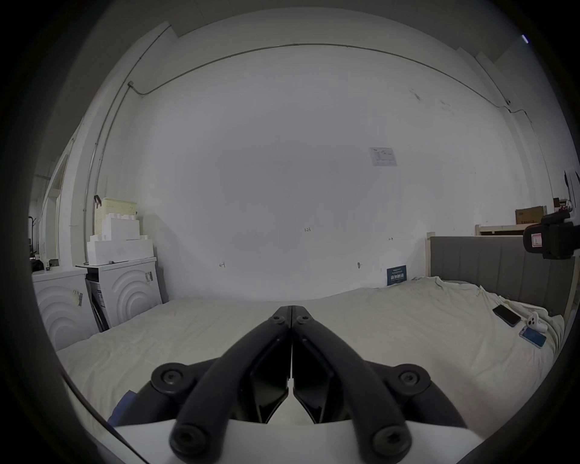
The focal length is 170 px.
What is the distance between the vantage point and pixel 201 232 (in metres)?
1.207

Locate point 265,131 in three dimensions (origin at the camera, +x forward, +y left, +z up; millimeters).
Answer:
(1192, 198, 800)

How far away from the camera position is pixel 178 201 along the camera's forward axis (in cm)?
122.9

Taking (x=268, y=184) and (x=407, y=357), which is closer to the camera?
(x=407, y=357)

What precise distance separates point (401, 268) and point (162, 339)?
1550 millimetres

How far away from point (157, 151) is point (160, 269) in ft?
3.826

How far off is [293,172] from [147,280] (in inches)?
54.58

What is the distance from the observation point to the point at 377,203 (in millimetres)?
1134

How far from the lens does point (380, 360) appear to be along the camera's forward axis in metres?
0.392

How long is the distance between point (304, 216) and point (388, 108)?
129.2 cm

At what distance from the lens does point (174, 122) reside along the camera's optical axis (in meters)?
1.263

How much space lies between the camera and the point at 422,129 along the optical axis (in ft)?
3.602

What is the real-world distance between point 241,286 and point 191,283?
1.470 feet

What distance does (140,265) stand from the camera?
0.933 m

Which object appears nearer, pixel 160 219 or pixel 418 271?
pixel 418 271

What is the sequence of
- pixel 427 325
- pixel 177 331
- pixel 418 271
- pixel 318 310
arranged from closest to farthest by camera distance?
pixel 427 325
pixel 177 331
pixel 318 310
pixel 418 271

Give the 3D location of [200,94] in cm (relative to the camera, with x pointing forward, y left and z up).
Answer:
(125.7, 95.1, 146.3)

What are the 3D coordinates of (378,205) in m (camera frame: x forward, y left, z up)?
(1.133, -0.637, 0.199)

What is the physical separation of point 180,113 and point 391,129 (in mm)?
2045

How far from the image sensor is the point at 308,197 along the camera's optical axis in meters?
1.162

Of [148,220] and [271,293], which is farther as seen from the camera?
[148,220]

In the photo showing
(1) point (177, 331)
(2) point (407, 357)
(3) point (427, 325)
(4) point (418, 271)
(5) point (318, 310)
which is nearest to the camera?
(2) point (407, 357)

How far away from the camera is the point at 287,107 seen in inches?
46.66
